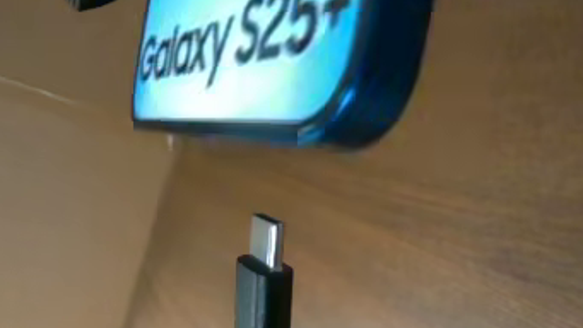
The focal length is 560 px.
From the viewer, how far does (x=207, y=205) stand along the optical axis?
70.3 cm

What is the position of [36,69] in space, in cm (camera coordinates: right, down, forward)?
(-36.6, -13.6, 79.1)

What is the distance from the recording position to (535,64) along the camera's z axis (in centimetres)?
33.2

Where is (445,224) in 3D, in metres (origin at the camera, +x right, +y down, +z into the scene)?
(0.097, 0.039, 0.353)

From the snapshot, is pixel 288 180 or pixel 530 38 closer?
pixel 530 38

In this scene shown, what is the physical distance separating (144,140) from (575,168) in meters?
0.686

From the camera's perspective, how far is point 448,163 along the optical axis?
367 mm

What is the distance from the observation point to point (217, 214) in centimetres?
66.8

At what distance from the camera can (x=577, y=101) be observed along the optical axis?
11.85 inches

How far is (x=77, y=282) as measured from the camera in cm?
84.6

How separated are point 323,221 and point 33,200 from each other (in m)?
0.534

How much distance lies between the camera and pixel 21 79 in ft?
2.574

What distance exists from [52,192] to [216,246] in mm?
326

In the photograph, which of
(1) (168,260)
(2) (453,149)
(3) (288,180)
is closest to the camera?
(2) (453,149)

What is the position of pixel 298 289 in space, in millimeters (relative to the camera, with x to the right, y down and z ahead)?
(6, 109, 473)

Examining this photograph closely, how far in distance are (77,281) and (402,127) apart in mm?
635

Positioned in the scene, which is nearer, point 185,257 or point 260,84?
point 260,84

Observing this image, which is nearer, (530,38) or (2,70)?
(530,38)

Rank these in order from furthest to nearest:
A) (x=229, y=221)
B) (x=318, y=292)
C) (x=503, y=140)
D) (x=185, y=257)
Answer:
(x=185, y=257), (x=229, y=221), (x=318, y=292), (x=503, y=140)

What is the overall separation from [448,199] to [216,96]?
30.0 cm

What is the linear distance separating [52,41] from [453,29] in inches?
23.97

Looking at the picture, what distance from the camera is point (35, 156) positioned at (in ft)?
2.631

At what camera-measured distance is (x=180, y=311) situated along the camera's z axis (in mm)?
685
